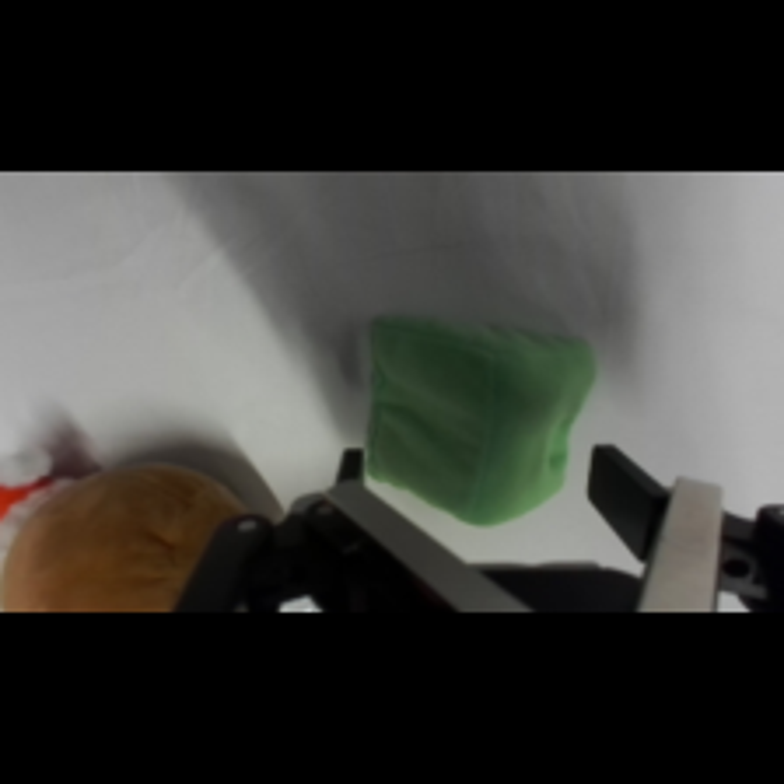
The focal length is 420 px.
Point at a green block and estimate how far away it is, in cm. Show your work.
Location: (470, 421)
Edges: (463, 518), (485, 331)
Size in pixels = √((485 − 463)² + (518 − 331)²) = 188 px
Real size ≈ 7.3 cm
Distance = focal length × real size / size in pixels = 420 × 7.3 / 188 = 16.3 cm
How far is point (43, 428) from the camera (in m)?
0.202
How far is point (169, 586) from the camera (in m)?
0.150
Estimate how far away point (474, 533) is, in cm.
21.8
